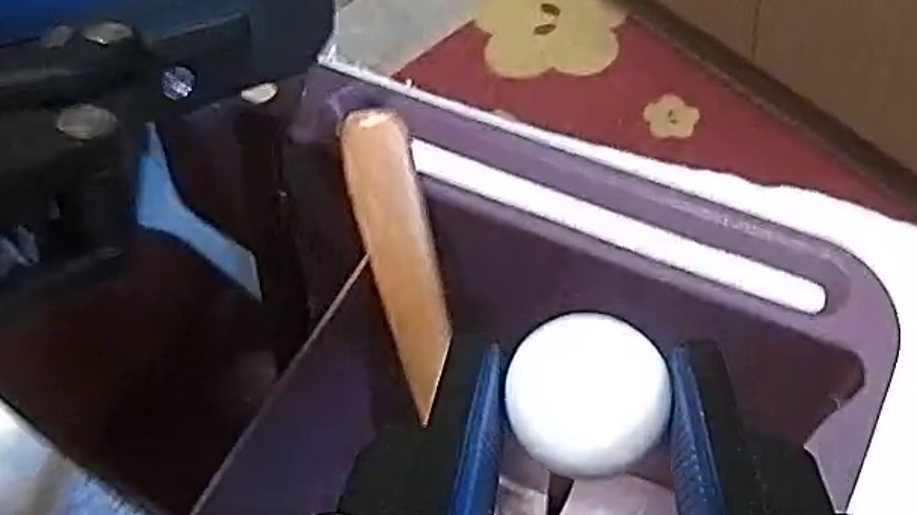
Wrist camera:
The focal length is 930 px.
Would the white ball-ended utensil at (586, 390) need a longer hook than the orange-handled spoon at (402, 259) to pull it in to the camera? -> no
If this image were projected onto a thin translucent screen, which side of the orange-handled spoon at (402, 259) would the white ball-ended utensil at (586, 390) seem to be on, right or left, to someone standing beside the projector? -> right
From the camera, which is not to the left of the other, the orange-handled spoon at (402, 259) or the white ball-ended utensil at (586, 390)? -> the white ball-ended utensil
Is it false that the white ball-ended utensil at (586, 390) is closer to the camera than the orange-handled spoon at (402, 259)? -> no
